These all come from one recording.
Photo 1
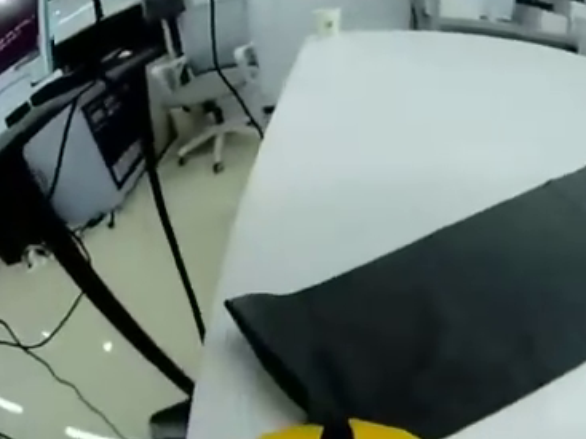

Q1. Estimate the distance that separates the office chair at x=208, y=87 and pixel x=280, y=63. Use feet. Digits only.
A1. 2.8

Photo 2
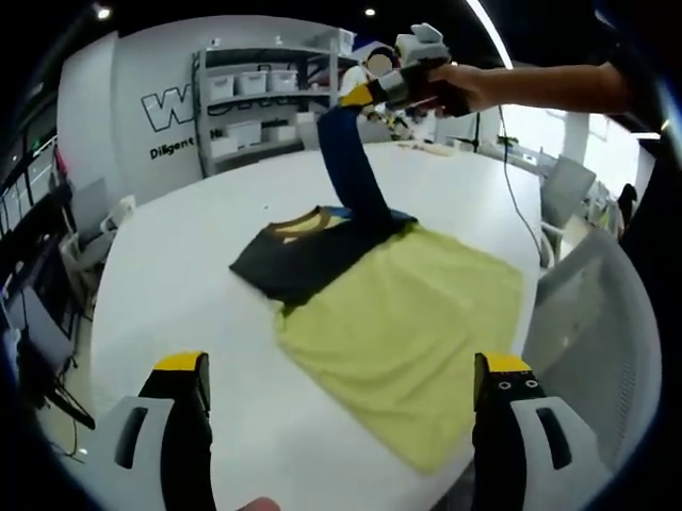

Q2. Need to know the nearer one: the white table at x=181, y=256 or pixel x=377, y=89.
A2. pixel x=377, y=89

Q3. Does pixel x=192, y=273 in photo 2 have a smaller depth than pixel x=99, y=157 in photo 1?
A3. Yep

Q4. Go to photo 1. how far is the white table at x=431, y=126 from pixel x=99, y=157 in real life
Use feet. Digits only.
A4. 5.7

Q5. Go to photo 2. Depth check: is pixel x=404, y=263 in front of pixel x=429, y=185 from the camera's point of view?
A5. Yep

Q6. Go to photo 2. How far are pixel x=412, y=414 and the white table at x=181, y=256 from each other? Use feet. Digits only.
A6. 1.5

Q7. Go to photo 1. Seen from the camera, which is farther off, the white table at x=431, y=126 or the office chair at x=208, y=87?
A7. office chair

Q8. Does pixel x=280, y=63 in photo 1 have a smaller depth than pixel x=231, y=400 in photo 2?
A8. Nope

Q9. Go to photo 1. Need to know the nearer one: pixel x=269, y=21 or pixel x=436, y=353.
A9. pixel x=436, y=353

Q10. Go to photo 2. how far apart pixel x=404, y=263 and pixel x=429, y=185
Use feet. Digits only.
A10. 1.5

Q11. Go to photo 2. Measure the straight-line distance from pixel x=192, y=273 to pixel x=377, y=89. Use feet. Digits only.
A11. 1.3

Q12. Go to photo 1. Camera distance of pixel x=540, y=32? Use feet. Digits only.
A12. 5.0

